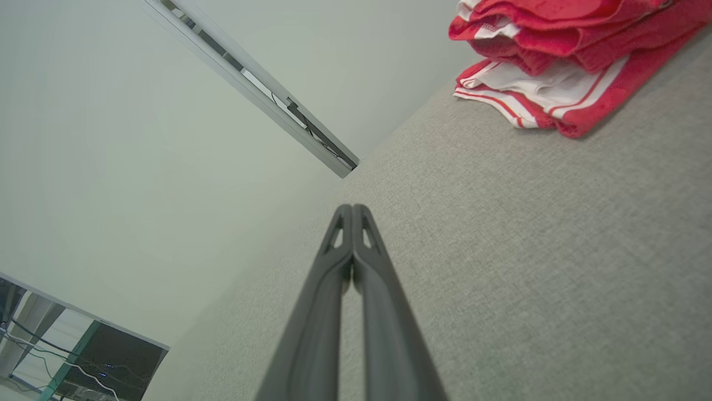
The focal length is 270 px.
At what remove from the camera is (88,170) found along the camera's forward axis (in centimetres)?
71.3

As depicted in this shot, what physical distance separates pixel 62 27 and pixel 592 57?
0.91 metres

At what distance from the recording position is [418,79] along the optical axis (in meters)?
0.72

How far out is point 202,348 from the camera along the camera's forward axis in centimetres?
44.1

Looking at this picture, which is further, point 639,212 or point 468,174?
point 468,174

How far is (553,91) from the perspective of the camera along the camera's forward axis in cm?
21.7

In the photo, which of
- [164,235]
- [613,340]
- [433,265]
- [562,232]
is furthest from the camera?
[164,235]

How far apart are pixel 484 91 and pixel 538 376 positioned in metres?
0.28

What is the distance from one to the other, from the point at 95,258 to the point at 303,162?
72.9 centimetres

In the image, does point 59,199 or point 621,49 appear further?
point 59,199

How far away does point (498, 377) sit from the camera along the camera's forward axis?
144mm

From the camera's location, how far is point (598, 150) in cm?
17.7

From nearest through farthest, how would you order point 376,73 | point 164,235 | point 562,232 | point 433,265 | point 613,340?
point 613,340, point 562,232, point 433,265, point 376,73, point 164,235

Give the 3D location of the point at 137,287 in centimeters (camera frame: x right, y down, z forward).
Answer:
(-73.2, 22.4, 91.1)

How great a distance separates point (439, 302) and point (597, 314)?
8.7 centimetres

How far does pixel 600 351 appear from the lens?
0.395 ft

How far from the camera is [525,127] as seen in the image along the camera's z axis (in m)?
0.23

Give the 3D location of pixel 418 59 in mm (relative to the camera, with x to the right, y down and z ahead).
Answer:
(166, -416, 698)

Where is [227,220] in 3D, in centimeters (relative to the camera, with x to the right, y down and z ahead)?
(-39.1, -0.2, 84.2)

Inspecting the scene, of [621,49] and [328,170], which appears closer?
[621,49]

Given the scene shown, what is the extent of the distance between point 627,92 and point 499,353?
7.90 inches

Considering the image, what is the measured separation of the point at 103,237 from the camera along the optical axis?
2.659ft

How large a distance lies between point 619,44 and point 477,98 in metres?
0.14
